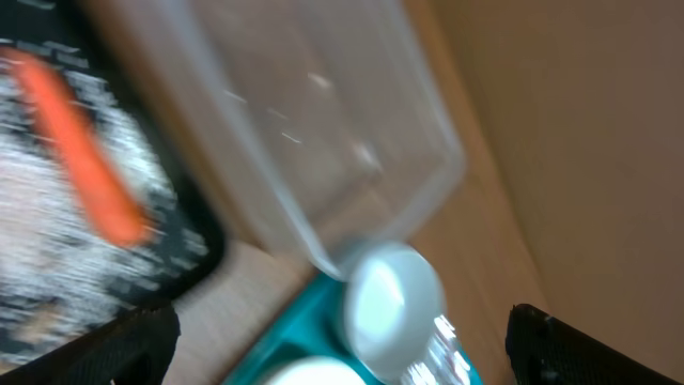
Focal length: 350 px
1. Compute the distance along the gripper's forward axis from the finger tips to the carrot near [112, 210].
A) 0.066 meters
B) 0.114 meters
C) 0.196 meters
B
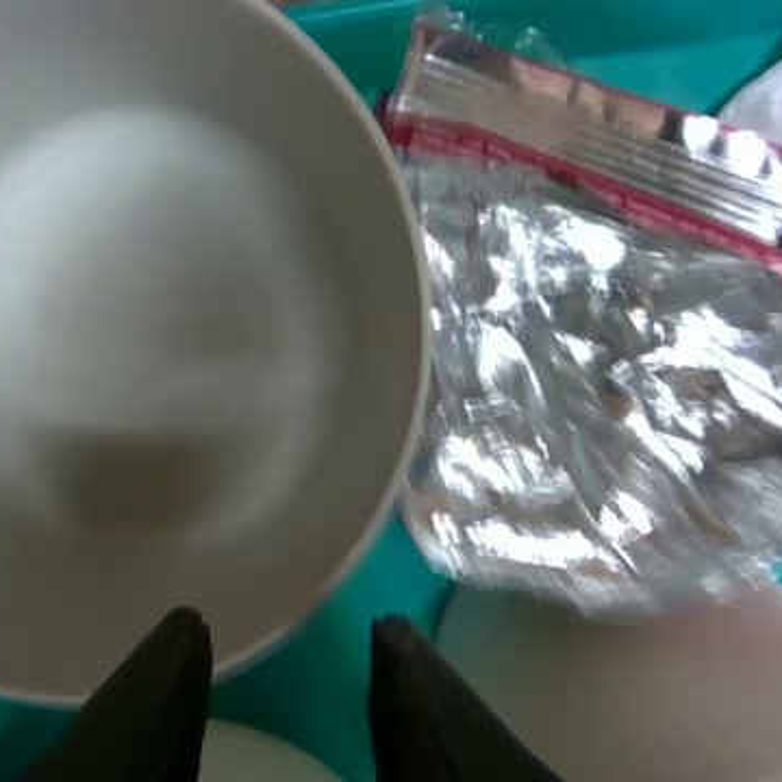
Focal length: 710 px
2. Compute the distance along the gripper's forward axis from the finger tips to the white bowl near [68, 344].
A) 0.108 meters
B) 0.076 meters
B
